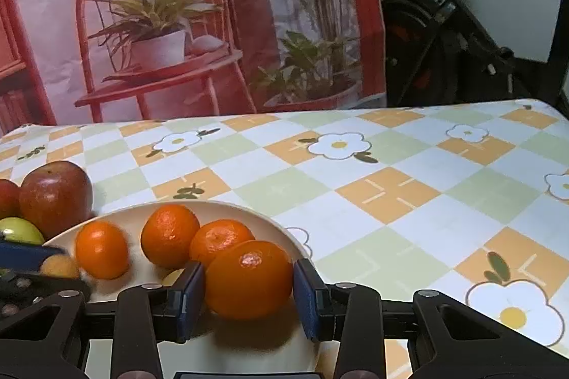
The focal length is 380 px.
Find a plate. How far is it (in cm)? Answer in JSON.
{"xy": [273, 344], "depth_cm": 14.5}
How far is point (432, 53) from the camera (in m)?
1.076
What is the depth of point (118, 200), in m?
0.323
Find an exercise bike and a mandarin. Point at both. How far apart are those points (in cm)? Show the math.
Exercise bike: at (443, 58), depth ≈ 104.9 cm
Mandarin: at (247, 282), depth ≈ 13.5 cm
Offset across the image ≈ 74.5 cm
Depth offset = 104.9 - 13.5 = 91.4 cm
Straight-line distance = √(offset across the image² + depth offset²) = √(74.5² + 91.4²) = 117.9 cm
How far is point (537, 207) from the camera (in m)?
0.201
